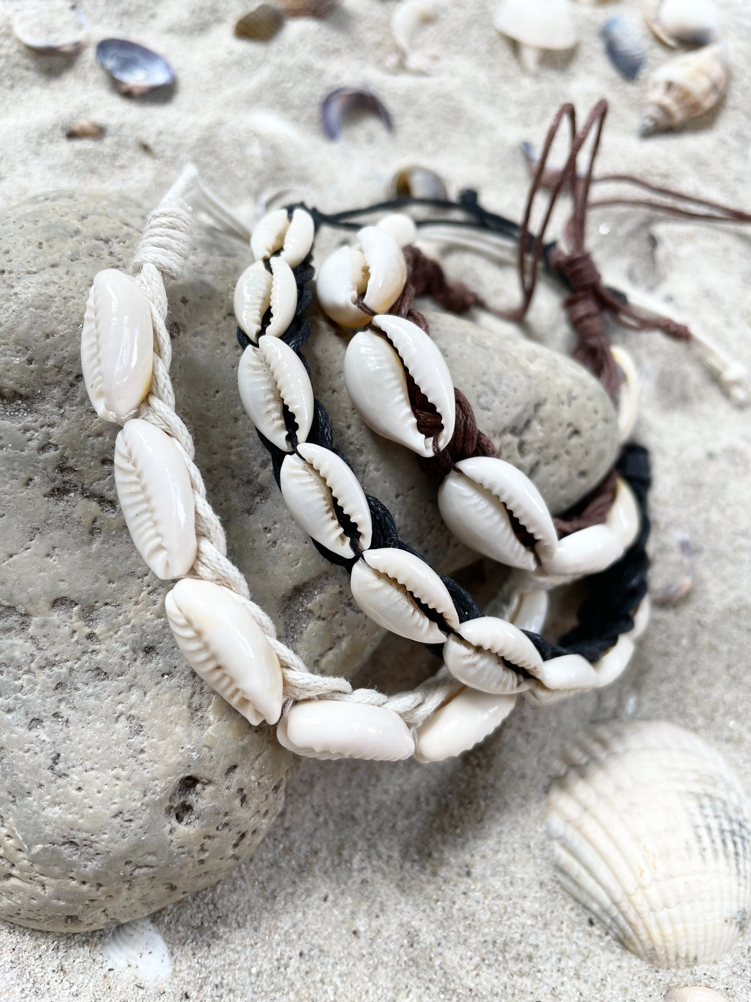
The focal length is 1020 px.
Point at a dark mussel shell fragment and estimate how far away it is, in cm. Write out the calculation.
Pixel: (133, 66)
Endpoints: (96, 48), (172, 82)
Apparent span = √((172 − 96)² + (82 − 48)²) = 83 px
Actual span ≈ 1.7 cm
Distance from the camera = focal length × actual span ÷ apparent span = 1020 × 1.7 ÷ 83 = 20.9 cm
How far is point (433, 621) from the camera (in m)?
0.15
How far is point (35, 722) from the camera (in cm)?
15.1
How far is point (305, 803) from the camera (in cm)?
17.9
